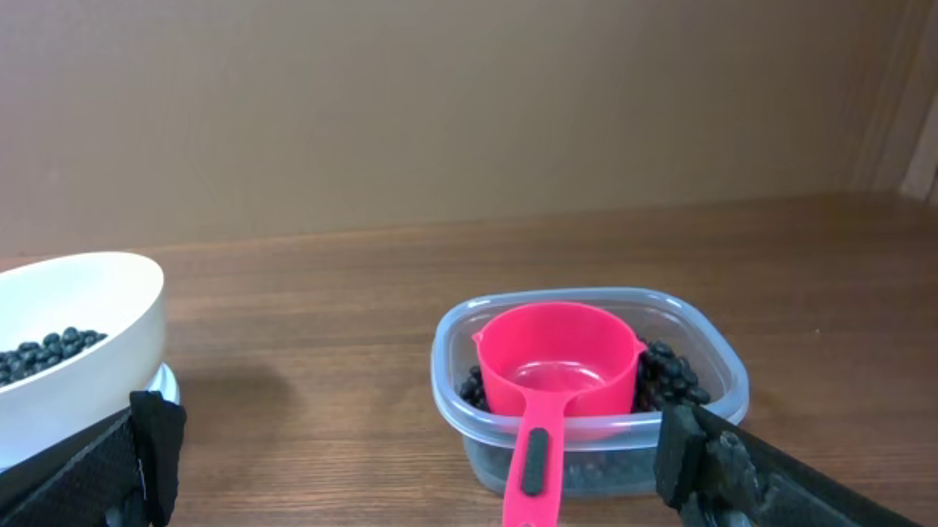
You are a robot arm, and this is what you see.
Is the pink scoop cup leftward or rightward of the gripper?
right
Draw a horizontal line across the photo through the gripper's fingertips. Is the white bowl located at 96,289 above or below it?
above
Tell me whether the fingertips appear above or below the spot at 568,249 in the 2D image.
below
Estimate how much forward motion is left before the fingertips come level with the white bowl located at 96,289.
267 millimeters
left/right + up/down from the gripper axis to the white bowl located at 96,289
248 millimeters left / 127 millimeters down
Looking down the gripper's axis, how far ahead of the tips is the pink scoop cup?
198 millimeters
